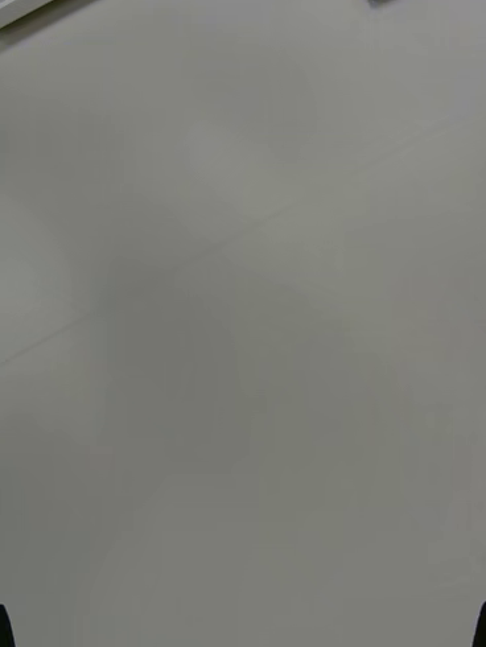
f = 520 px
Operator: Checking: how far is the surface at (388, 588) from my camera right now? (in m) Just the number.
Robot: 0.340
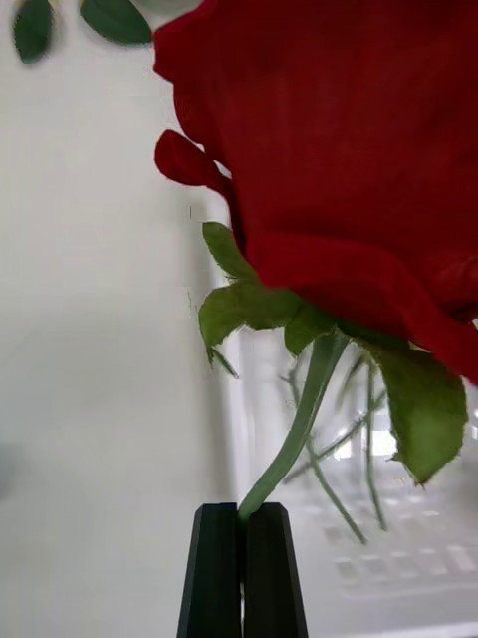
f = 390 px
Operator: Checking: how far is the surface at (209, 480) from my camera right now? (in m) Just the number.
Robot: 0.375
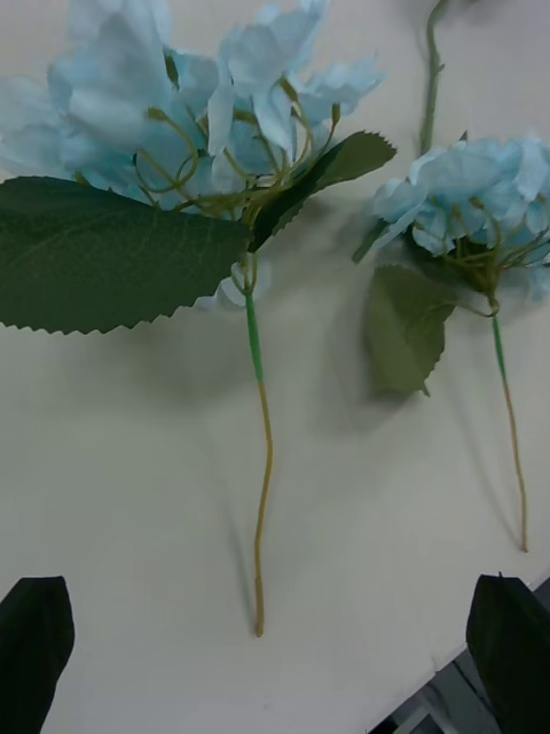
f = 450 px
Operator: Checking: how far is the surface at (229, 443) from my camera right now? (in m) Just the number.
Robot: 0.259
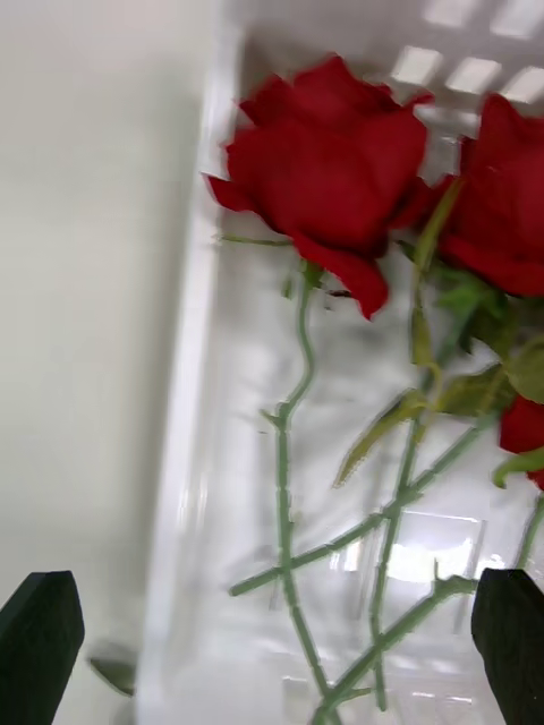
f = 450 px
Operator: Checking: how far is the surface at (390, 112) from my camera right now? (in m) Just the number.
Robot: 0.163
